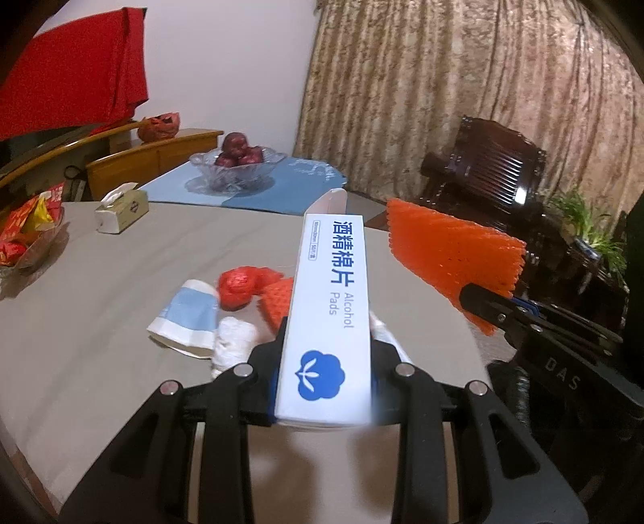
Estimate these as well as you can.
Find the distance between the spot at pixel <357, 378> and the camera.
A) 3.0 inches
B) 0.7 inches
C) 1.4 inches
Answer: A
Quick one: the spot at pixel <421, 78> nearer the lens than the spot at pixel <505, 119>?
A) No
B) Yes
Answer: A
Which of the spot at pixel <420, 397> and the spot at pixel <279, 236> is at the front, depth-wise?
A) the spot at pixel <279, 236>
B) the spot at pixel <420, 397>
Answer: B
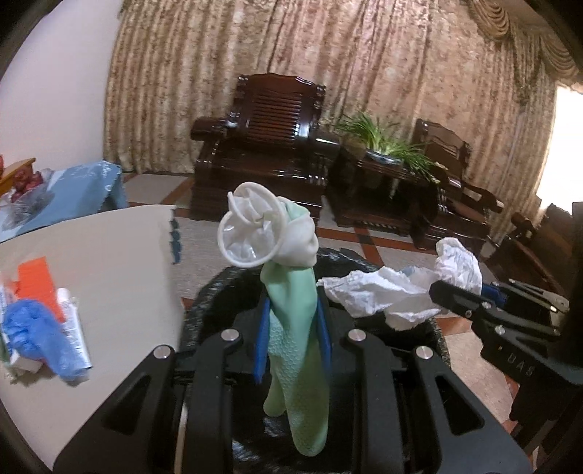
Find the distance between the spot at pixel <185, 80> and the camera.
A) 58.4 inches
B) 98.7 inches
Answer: A
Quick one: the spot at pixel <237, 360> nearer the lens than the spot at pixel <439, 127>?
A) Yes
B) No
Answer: A
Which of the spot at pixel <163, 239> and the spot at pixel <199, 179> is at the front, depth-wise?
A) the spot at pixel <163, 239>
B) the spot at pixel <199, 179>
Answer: A
